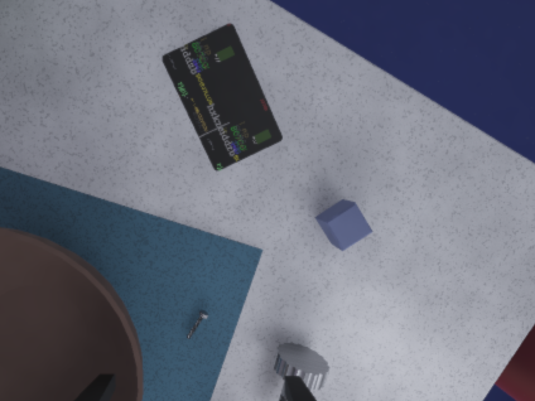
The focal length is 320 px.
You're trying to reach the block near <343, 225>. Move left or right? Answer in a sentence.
That's right.
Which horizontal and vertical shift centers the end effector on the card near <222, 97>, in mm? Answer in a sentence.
The offset is 10 mm to the right and 150 mm up.
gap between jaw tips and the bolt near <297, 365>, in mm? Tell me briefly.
Roughly 92 mm.
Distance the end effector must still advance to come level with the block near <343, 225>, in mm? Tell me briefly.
Estimated 68 mm.
